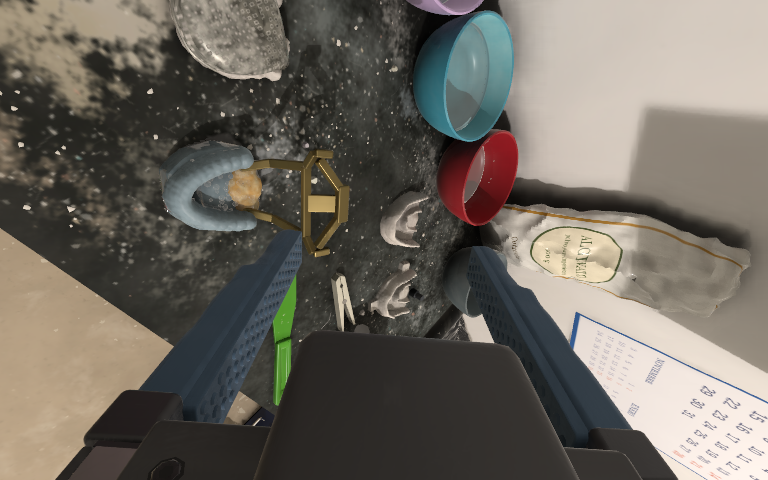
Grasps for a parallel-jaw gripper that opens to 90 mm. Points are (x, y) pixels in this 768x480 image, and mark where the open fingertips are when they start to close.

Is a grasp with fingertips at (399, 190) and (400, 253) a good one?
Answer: Yes

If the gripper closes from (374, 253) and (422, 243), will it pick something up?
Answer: No

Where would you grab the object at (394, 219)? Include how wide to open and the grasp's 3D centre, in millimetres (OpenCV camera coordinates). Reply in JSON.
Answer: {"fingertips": [[400, 250], [402, 190]], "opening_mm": 74, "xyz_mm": [20, -20, 390]}

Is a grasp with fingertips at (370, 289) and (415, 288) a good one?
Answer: No

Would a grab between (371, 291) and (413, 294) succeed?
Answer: No

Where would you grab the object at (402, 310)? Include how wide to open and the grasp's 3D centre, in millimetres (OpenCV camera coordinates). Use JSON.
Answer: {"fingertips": [[389, 320], [394, 267]], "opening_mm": 77, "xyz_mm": [10, 68, 427]}

